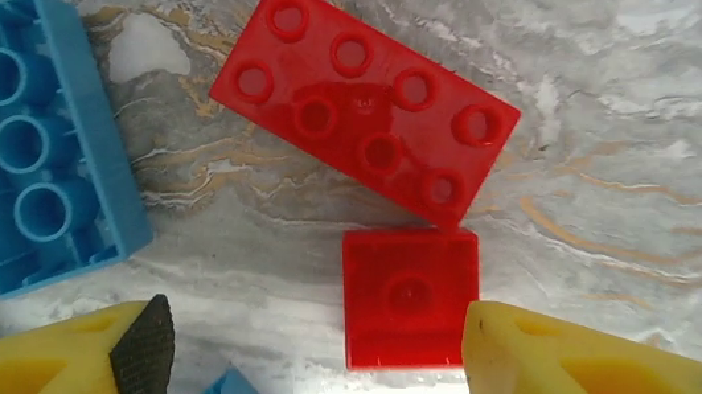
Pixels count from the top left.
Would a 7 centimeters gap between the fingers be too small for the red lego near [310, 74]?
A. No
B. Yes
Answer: A.
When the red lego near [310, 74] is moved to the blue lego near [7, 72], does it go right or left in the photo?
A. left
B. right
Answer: A.
